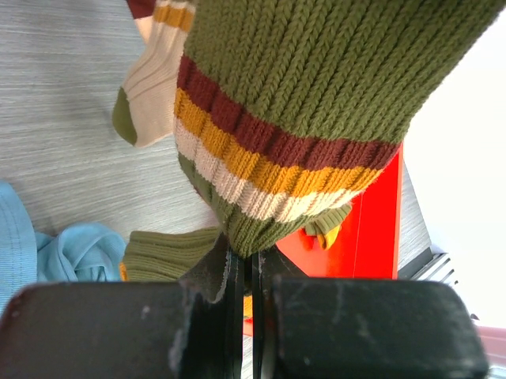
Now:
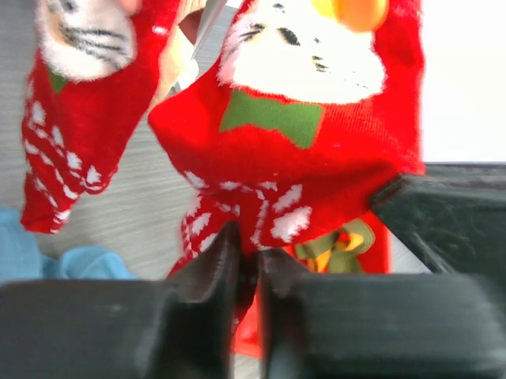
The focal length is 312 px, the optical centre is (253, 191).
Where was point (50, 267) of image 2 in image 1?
[48, 244]
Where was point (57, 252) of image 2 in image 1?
[55, 229]
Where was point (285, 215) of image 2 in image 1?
moved
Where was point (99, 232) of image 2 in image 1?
[99, 206]
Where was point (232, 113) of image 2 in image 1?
moved
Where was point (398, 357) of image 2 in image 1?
on the gripper
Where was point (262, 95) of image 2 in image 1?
moved
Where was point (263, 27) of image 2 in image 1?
moved
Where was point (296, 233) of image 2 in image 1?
moved
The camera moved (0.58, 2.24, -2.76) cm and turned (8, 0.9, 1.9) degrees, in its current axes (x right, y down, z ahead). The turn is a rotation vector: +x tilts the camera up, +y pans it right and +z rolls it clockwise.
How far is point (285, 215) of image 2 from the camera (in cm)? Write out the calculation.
In image 1: it moved, so can't triangulate
Estimated depth ≈ 9.5 cm
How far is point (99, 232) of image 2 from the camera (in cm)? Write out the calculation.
In image 1: (99, 206)
Lens distortion: small
Corrected for the turn = (99, 206) rotated by (-8, -0.9, -1.9) degrees = (91, 256)
Disparity in y = 256 − 232 = 24 px
Pixels from centre = 256 − 191 = 65 px
Depth = (focal length × move down − pixels from centre × move ahead) ÷ disparity = (312 × 2.24 − 65 × (-2.76)) ÷ 24 = (698.88 − (-179.4)) ÷ 24 = 878.28 ÷ 24 = 36.6 cm
